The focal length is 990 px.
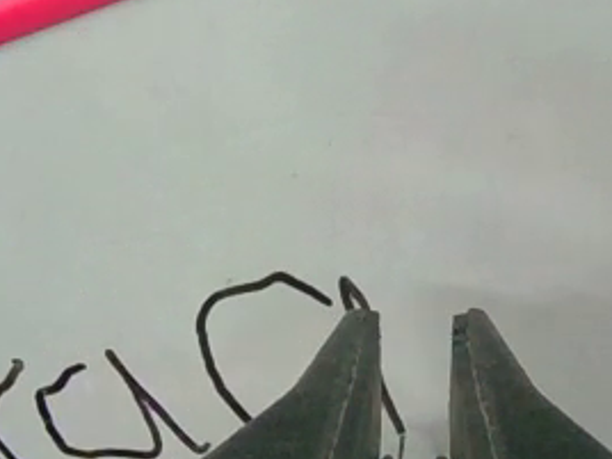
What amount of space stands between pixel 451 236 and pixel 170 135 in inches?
1.94

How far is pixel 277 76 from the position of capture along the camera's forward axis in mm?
156

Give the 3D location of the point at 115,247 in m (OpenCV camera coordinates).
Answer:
(-0.032, 0.003, 0.178)

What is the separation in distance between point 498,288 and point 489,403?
0.070 m

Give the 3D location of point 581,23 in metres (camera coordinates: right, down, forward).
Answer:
(0.041, -0.031, 0.144)

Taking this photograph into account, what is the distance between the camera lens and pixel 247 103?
6.27 inches

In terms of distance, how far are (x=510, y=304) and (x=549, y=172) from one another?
0.090ft

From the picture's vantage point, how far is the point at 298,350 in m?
0.186

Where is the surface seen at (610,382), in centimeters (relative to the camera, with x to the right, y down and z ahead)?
(5.7, 2.8, 17.9)

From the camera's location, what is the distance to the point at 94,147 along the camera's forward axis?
6.57 inches

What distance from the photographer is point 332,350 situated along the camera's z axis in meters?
0.125

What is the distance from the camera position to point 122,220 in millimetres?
174

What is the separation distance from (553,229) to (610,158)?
1.6 centimetres

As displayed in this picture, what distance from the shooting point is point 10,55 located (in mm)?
159

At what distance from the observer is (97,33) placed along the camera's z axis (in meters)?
0.155

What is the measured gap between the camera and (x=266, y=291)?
0.179 m

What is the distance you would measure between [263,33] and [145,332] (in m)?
0.065
